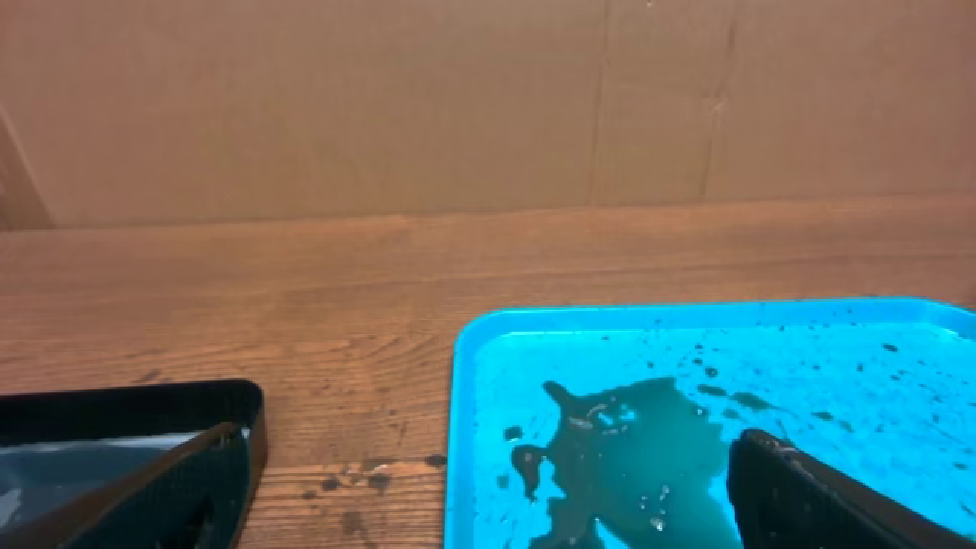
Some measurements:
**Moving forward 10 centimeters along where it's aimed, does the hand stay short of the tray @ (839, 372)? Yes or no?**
Yes

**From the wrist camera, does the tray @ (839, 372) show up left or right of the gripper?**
Right

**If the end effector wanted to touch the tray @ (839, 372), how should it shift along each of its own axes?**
Right: 24.8 centimeters; down: 14.2 centimeters; forward: 21.2 centimeters

